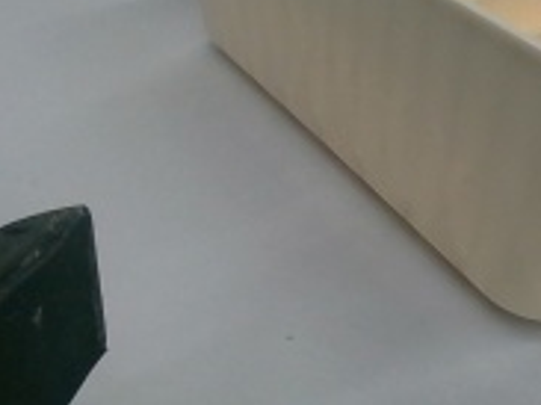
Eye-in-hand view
depth excess of the point at (273, 96) over the point at (243, 303) (cm): 6.7
the point at (391, 341) camera distance (cm): 21.7
proximity winner the point at (223, 202) vs the point at (125, 72): point at (223, 202)
dist the point at (125, 72) to the point at (243, 303) (cm): 15.6
distance from the point at (223, 202) to the point at (465, 362) (cm): 11.4
the point at (465, 362) camera distance (cm): 21.0
